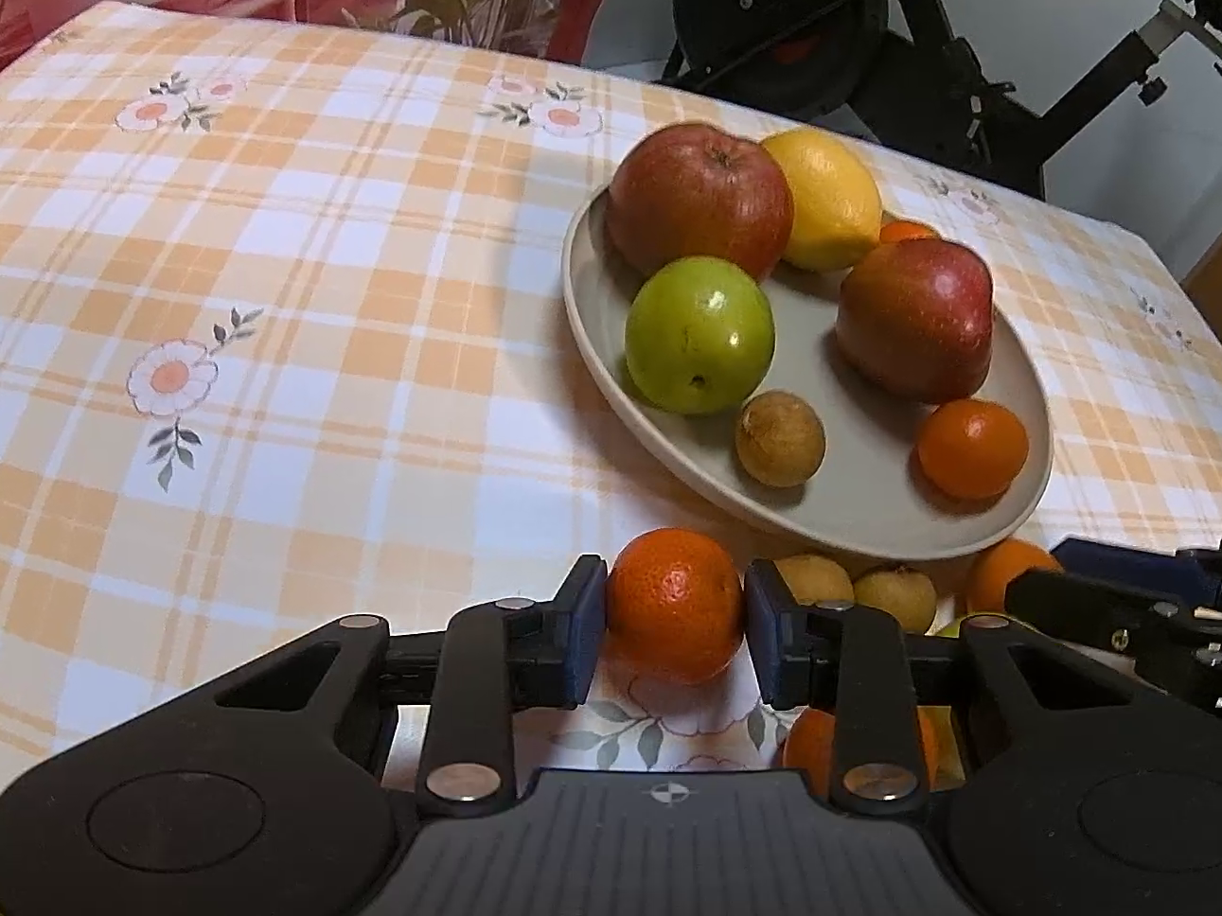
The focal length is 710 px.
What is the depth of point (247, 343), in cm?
19.5
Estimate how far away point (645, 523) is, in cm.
20.1
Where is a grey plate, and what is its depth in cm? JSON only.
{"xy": [868, 502], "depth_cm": 22.7}
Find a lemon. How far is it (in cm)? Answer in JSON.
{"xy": [837, 202], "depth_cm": 26.2}
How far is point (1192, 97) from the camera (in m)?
0.958
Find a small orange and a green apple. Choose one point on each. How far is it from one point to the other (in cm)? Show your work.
Small orange: at (674, 587), depth ≈ 14.3 cm
Green apple: at (699, 335), depth ≈ 19.9 cm
Gap in the image plane ≈ 5.8 cm
Depth gap = 19.9 - 14.3 = 5.6 cm
Total distance = sqrt(gap in the image plane^2 + depth gap^2) = sqrt(5.8^2 + 5.6^2) = 8.1 cm
